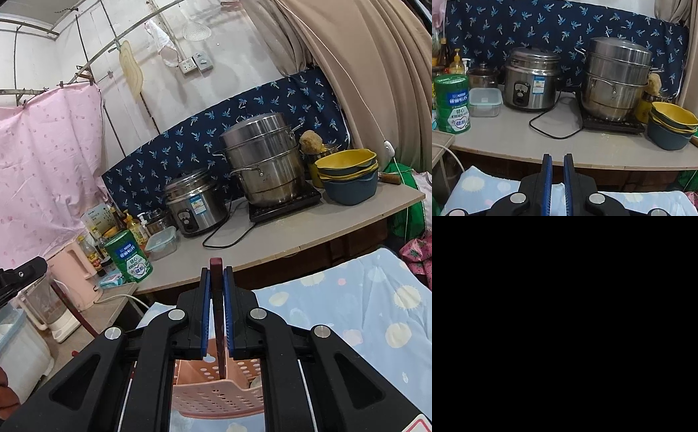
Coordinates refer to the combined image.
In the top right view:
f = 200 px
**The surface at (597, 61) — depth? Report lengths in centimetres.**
approximately 74.9 cm

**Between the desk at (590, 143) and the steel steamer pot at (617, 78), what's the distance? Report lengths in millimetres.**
approximately 262 mm

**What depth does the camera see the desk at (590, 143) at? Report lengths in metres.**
approximately 0.715 m

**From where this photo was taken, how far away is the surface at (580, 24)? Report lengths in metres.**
approximately 0.986 m

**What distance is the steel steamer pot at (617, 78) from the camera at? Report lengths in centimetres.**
approximately 72.9 cm

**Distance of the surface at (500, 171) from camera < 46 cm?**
no

